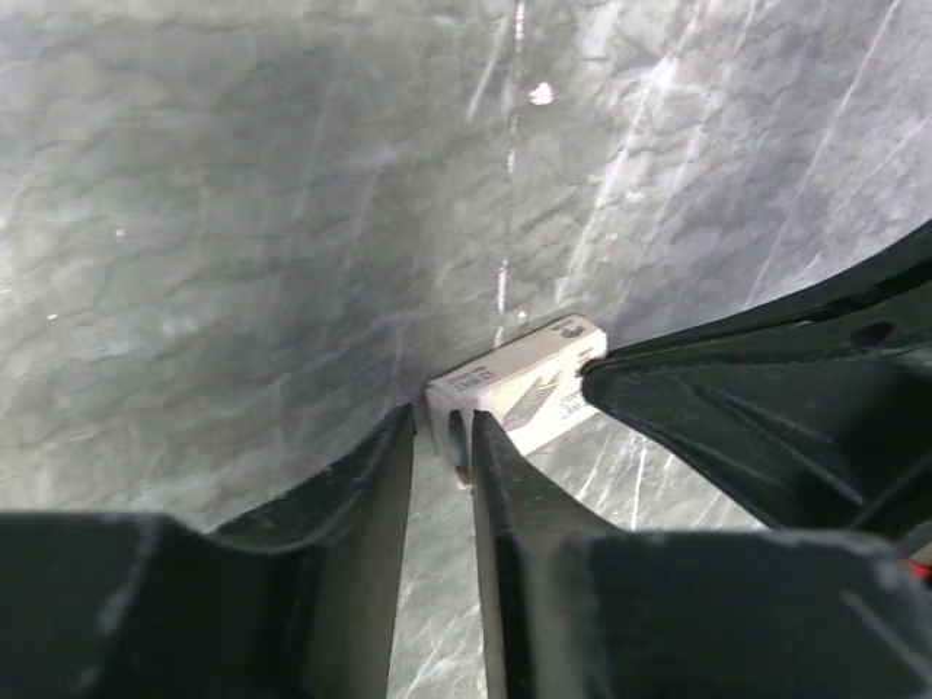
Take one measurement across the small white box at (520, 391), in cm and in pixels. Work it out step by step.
Actual size ≈ 3.3 cm
Edge pixels: (499, 349), (546, 441)
Size in the image = √((546 - 499)² + (441 - 349)²) = 103 px
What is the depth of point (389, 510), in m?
0.123
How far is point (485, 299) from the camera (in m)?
0.164
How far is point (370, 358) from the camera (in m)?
0.151
